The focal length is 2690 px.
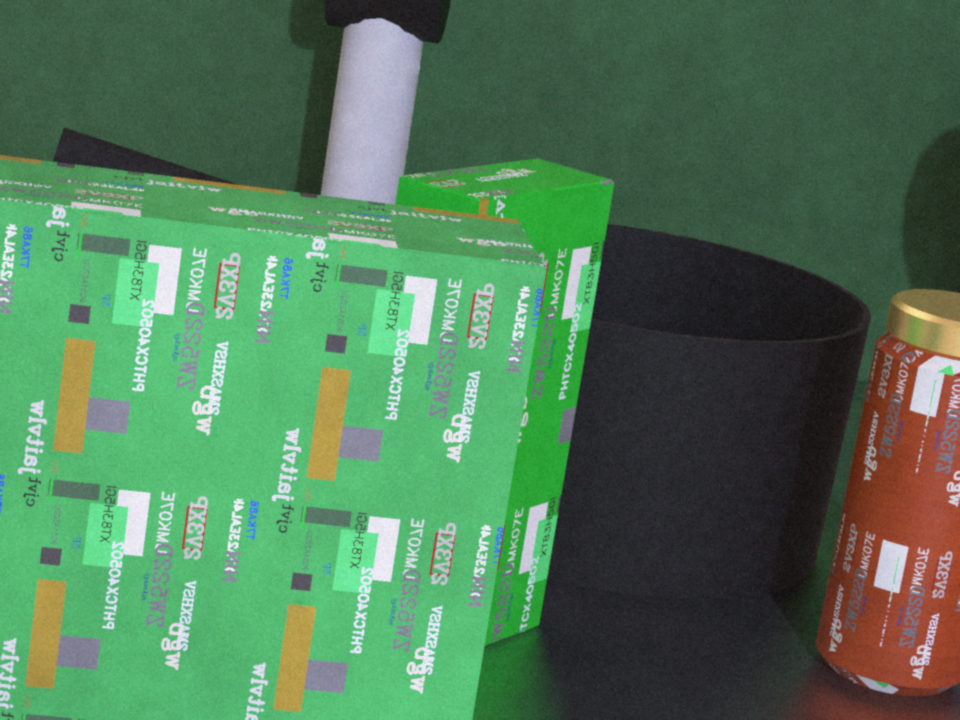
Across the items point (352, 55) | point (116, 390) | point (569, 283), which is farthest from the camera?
point (352, 55)

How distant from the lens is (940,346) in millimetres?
1029

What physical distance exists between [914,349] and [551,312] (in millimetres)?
143

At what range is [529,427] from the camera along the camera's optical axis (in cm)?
103.0

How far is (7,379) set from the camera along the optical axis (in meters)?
0.789

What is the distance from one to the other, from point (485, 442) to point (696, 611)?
0.335m

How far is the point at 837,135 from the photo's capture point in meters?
1.497

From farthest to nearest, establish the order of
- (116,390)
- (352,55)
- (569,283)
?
(352,55), (569,283), (116,390)

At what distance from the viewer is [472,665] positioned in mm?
832

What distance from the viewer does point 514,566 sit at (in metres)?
1.050

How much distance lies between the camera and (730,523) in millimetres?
1134

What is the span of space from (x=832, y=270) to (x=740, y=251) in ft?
0.829

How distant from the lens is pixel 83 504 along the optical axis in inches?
31.61

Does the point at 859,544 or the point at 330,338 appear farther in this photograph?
the point at 859,544

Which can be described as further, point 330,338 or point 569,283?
point 569,283

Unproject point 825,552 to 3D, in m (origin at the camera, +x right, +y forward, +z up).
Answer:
(0.158, 1.228, -0.088)

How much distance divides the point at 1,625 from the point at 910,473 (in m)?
0.389

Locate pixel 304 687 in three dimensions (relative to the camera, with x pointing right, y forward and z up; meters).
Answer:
(-0.054, 0.828, -0.101)

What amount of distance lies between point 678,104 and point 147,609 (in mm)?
732

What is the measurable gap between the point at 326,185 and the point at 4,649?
602mm

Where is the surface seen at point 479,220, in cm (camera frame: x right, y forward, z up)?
(0.0, 84.7, 4.4)

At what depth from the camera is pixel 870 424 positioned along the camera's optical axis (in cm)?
105.3
